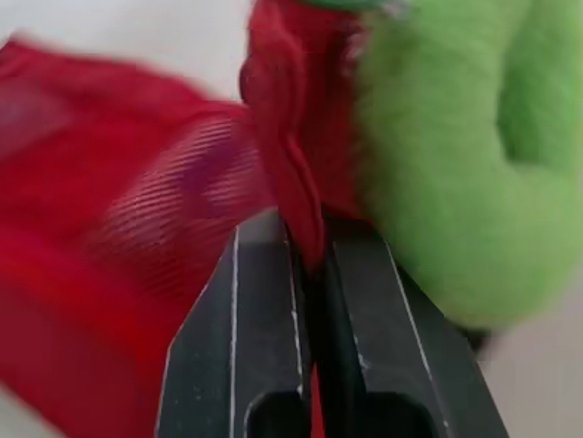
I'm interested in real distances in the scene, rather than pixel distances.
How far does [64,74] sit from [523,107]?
290 mm

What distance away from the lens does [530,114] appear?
0.108 m

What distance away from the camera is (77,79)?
324mm

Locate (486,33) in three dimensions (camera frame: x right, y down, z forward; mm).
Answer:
(27, -26, 81)

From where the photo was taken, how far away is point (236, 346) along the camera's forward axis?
62 millimetres

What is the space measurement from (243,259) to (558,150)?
0.223 ft

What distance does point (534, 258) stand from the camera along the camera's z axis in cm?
9.4

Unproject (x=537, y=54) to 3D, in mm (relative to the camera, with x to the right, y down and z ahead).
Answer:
(42, -29, 103)

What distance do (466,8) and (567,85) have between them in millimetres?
38

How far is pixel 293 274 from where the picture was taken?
0.230 feet

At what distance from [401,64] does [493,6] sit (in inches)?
0.70

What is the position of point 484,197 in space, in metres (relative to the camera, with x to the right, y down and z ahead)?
(0.027, -0.003, 0.085)

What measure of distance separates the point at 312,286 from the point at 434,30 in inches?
1.47

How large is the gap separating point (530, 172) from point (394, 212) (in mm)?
35

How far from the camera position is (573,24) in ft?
0.340

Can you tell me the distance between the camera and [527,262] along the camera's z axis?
3.66 inches

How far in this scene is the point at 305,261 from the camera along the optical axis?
76 millimetres

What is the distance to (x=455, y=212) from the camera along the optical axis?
0.272 feet
